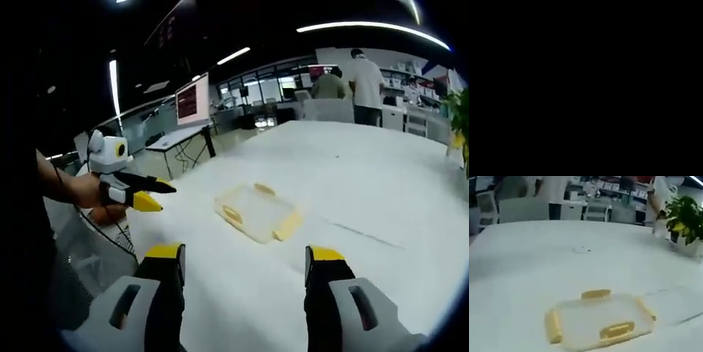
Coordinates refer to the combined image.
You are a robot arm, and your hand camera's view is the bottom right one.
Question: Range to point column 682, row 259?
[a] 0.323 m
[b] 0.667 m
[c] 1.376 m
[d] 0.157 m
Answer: [b] 0.667 m

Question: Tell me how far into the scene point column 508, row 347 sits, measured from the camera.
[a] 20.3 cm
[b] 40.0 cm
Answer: [a] 20.3 cm

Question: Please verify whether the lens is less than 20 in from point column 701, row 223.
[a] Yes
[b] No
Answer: [b] No

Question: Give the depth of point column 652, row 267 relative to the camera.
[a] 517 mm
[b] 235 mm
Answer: [a] 517 mm

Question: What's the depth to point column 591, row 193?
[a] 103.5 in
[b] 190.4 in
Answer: [b] 190.4 in

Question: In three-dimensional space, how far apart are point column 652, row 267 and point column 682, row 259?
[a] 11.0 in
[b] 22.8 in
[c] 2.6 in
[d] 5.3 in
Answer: [a] 11.0 in

